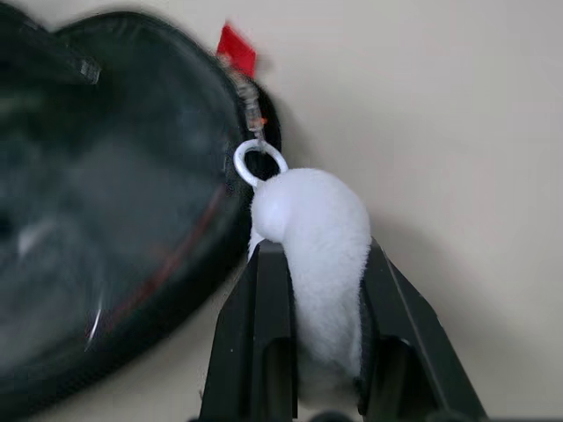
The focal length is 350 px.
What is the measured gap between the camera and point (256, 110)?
129 millimetres

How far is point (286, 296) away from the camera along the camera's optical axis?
63mm

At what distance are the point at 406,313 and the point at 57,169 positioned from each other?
152 millimetres

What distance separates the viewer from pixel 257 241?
0.090m

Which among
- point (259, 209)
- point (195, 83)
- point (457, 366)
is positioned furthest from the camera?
point (195, 83)

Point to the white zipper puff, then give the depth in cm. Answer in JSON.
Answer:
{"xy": [312, 236], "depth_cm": 7.0}

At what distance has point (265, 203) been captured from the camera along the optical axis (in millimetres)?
87

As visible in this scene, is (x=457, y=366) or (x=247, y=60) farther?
(x=247, y=60)

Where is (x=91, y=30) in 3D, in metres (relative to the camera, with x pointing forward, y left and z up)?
(0.171, 0.093, 0.090)

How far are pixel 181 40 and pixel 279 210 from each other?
11.2cm

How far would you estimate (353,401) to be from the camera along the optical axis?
68 millimetres

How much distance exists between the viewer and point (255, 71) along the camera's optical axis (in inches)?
6.63

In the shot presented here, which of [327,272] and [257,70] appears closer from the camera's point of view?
[327,272]

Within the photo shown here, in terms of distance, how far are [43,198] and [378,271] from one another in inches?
5.59

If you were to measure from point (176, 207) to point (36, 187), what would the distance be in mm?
70

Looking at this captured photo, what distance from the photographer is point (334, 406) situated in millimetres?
67

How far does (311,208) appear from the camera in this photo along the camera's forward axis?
0.245 ft

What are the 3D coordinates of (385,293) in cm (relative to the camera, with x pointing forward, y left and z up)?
(6.3, -2.0, -1.5)
